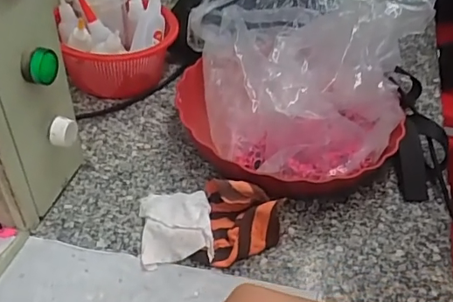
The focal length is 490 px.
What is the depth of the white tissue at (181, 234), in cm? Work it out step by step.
Edge pixels: (176, 193), (176, 262)
Actual span ≈ 6.4 cm
Span in pixels = 262 - 193 = 69 px
Distance from the camera = focal length · actual span / span in pixels = 490 · 6.4 / 69 = 45.4 cm
